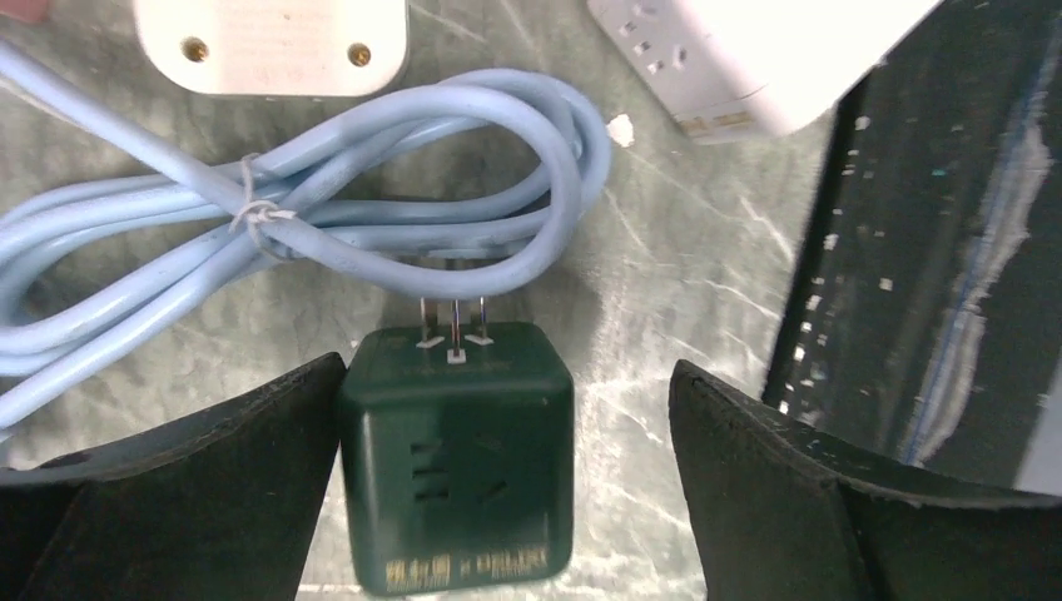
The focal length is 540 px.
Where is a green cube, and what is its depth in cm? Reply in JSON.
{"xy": [457, 476], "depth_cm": 12.5}
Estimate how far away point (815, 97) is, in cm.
12.1
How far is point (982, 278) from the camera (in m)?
0.201
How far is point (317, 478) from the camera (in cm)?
12.8
